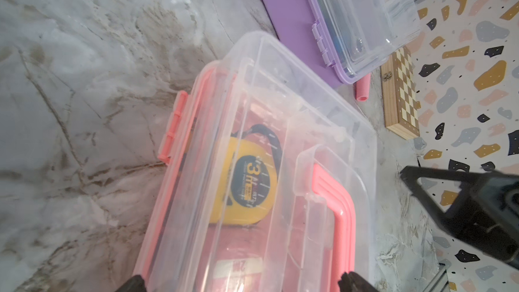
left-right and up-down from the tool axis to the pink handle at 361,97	right by 9.3 inches, then up by 1.4 inches
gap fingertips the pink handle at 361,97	17.1 inches
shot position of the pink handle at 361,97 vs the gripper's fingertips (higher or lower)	higher
